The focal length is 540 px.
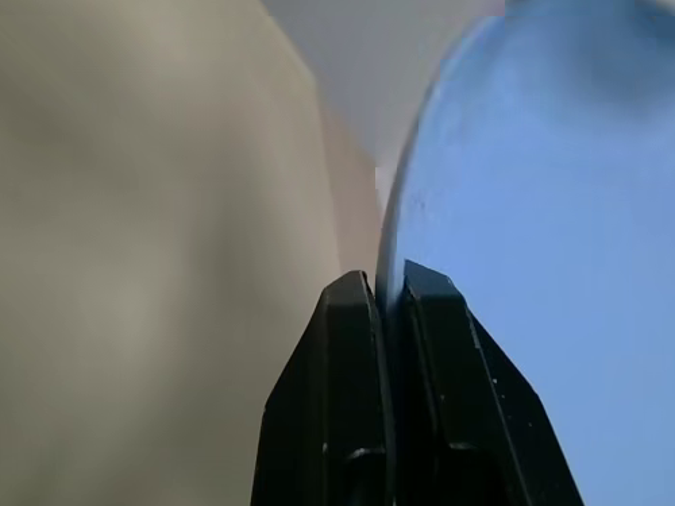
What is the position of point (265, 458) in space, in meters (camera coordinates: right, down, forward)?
(-0.008, 0.024, 0.061)

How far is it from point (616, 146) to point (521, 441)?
0.377 ft

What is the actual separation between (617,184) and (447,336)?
103 mm

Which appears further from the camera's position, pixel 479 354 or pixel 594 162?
pixel 594 162

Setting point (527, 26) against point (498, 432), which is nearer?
point (498, 432)

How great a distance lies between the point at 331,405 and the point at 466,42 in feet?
0.282

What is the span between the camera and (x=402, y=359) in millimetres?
75

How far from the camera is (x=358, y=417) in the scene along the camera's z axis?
0.061 metres

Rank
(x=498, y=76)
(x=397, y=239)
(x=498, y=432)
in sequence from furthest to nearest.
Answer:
1. (x=498, y=76)
2. (x=397, y=239)
3. (x=498, y=432)

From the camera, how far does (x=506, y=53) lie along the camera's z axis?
12.5 centimetres

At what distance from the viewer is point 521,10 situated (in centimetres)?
12.3

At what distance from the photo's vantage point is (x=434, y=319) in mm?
73

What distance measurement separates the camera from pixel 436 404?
63mm

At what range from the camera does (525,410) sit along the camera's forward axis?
2.56 inches

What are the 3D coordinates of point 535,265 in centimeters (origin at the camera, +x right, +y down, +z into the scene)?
(4.7, 0.3, 12.7)

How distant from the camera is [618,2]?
0.439 ft

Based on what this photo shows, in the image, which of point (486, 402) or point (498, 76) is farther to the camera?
point (498, 76)

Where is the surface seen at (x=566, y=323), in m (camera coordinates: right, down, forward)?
(0.054, 0.017, 0.127)

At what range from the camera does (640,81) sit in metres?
0.148

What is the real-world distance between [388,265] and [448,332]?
1.7cm

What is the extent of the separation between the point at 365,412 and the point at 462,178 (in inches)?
2.79

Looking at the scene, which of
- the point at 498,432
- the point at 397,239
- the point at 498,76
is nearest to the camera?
the point at 498,432

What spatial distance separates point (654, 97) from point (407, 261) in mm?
110
